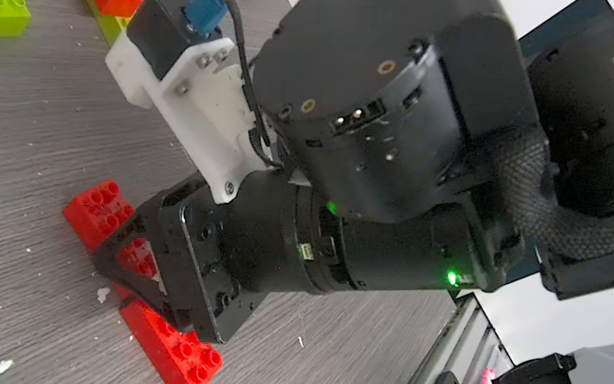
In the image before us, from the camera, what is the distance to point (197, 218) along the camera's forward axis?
0.225 m

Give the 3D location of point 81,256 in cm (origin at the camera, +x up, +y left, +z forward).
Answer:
(-3.6, 13.6, 28.1)

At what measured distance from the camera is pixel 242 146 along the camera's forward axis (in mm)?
233

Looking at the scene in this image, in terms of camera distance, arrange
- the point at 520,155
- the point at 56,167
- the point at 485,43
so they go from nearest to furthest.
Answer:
the point at 485,43
the point at 520,155
the point at 56,167

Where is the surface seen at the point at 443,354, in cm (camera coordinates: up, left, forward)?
(-18.1, -15.5, 62.4)

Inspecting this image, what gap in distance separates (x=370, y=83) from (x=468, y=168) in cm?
5.8

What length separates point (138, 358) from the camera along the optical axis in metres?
0.281

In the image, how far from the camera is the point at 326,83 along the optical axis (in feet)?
0.478

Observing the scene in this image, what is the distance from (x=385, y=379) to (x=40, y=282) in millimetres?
355

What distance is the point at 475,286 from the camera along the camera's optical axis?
0.686 ft

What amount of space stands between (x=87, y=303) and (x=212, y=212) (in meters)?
0.103

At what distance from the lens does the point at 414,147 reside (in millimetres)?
160

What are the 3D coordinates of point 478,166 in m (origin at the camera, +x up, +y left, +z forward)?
(0.007, -0.054, 0.183)

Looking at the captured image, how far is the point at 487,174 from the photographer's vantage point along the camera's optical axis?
7.29 inches

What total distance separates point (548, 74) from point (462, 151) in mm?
47

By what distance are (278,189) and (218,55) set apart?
6.0 centimetres

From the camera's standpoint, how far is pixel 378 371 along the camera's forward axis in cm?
49.7

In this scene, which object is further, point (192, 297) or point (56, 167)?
point (56, 167)

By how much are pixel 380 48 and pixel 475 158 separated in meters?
0.057

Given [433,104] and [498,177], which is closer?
[433,104]

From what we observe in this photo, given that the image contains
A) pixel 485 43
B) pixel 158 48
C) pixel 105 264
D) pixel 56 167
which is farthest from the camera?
pixel 56 167

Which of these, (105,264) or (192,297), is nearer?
(192,297)

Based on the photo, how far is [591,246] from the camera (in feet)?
0.587
